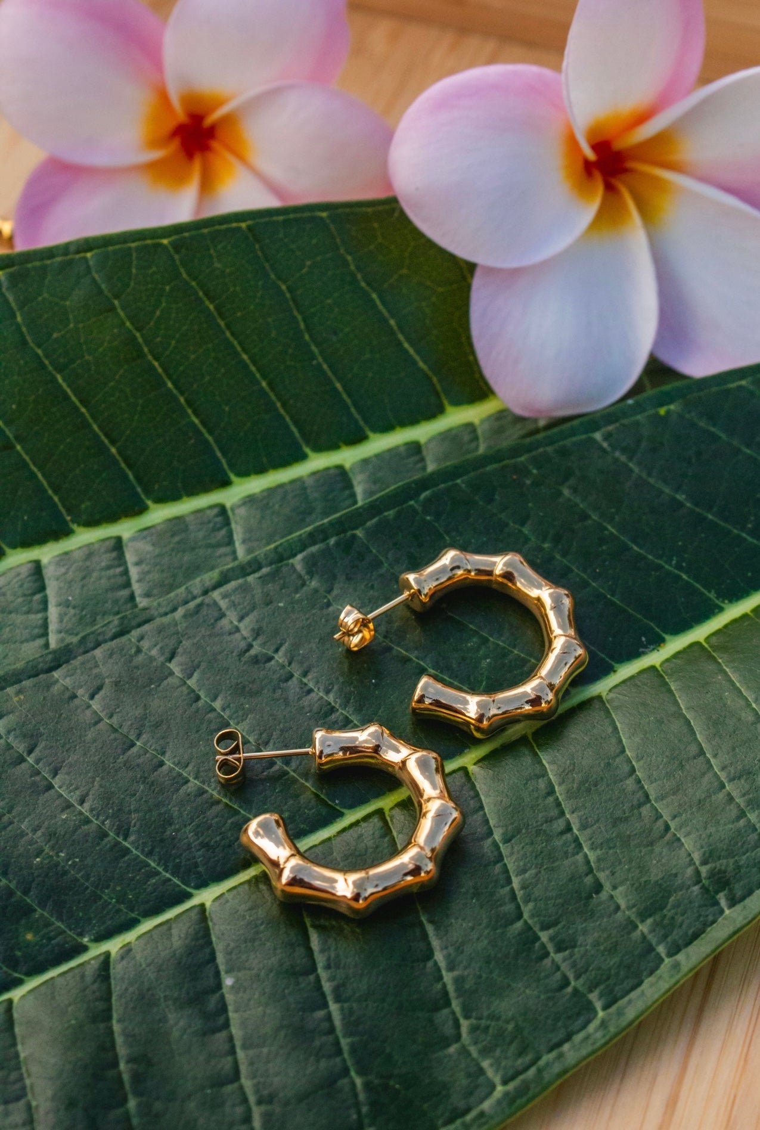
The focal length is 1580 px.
the plumeria petal seen at (570, 320) width estimate: 2.3 centimetres
the earring post seen at (264, 755) longest dimension: 1.0 centimetres
estimated depth of the plumeria petal seen at (570, 320): 19.1 centimetres
